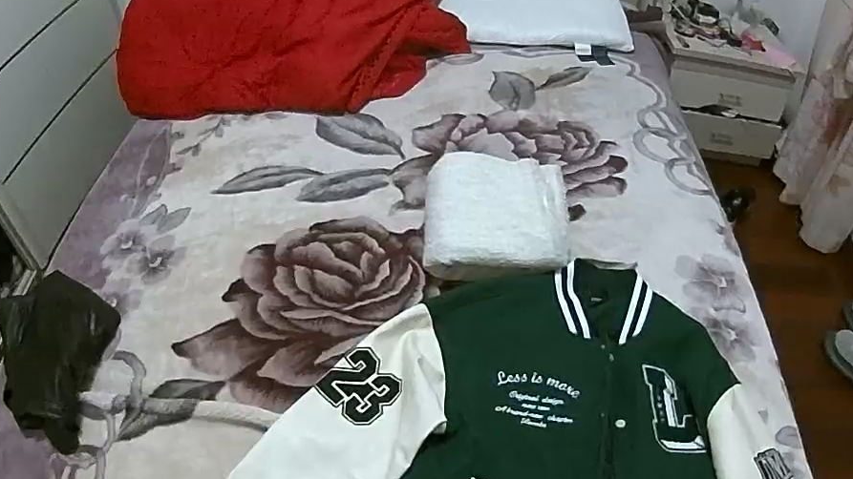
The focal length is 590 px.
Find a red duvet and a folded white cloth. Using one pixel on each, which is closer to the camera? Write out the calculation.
Red duvet: at (288, 8), depth ~ 125.9 cm
Folded white cloth: at (496, 227), depth ~ 94.5 cm
Comparison: 94.5 < 125.9
Closer to the camera: folded white cloth
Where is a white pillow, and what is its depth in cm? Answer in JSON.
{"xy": [537, 5], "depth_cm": 153.5}
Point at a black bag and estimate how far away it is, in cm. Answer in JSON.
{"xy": [54, 356], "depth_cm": 79.1}
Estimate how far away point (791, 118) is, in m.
1.922
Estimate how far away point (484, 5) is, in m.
1.522
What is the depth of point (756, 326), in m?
0.984
